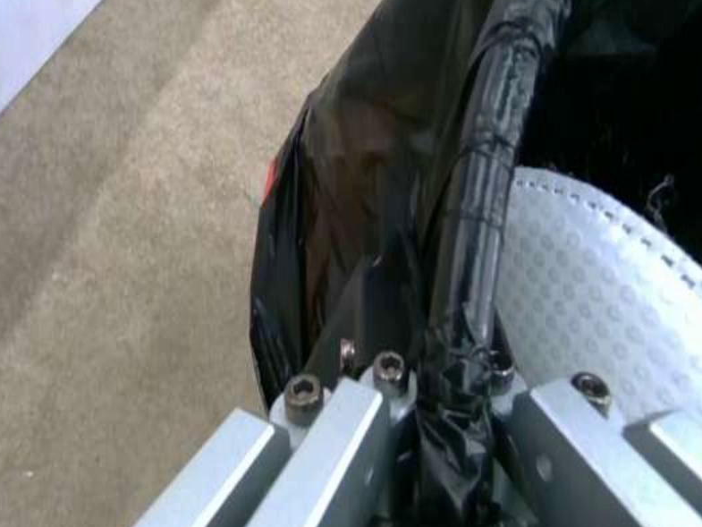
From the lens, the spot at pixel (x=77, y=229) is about 46.7 cm away.
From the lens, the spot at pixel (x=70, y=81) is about 52.7 cm away.
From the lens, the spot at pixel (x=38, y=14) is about 47.8 cm away.
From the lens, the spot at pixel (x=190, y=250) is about 50.1 cm away.
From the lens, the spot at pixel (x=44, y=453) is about 38.7 cm away.
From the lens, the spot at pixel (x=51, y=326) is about 42.5 cm away.
